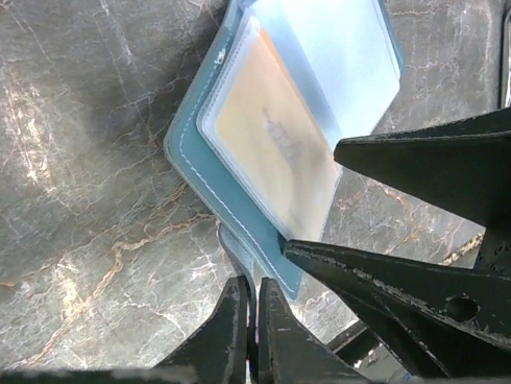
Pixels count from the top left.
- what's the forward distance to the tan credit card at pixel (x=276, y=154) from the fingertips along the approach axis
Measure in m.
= 0.054
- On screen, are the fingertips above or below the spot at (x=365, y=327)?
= above
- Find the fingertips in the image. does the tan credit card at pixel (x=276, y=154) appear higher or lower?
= higher
